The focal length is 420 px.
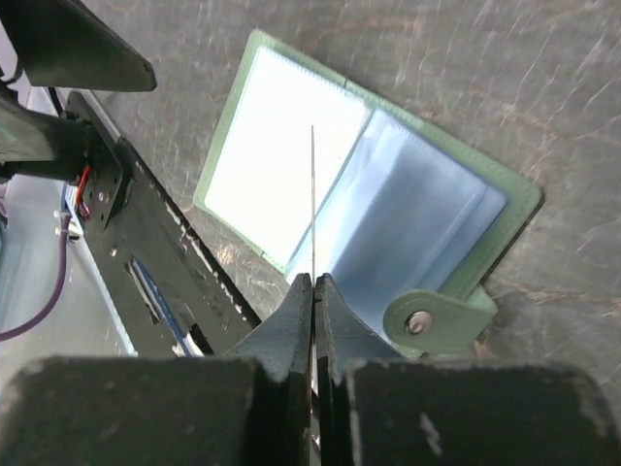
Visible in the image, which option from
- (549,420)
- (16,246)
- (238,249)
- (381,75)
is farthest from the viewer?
(16,246)

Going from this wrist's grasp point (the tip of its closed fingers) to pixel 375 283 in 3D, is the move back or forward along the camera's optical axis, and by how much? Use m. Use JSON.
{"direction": "forward", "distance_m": 0.038}

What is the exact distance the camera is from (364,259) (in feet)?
0.630

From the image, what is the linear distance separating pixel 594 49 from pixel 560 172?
4.2 cm

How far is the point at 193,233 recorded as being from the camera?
303mm

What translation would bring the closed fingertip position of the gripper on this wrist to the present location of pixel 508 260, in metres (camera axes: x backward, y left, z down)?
(-0.003, -0.072, -0.007)

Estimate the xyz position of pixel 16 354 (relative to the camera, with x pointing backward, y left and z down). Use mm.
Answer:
(-579, 402, 167)

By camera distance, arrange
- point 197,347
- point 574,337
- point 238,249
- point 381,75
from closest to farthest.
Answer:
1. point 574,337
2. point 381,75
3. point 238,249
4. point 197,347

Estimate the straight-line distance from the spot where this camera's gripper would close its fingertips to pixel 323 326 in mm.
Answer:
54

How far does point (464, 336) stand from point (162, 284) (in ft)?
0.812

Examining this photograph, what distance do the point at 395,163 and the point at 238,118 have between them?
8.5cm

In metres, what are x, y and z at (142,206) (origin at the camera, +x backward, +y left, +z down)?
(-0.358, 0.142, -0.023)

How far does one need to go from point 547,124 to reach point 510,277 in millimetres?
56

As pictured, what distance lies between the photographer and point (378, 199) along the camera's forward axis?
0.187 meters

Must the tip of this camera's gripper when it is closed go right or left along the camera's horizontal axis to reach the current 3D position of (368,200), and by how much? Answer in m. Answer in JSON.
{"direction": "right", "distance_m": 0.025}

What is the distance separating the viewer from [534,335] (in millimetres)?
145

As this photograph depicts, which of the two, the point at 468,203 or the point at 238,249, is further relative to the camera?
the point at 238,249

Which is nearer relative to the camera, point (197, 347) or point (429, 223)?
point (429, 223)

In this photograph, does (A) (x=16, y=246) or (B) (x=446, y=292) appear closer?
(B) (x=446, y=292)

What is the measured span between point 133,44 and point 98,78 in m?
0.212

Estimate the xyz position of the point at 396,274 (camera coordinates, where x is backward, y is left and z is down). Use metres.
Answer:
(-0.181, -0.037, 0.018)

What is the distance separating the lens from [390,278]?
0.182m

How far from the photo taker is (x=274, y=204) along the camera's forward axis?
8.72 inches

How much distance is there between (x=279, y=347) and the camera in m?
0.084

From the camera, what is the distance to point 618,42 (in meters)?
0.135

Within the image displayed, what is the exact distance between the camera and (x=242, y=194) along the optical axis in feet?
0.748

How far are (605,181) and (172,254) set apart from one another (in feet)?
0.900
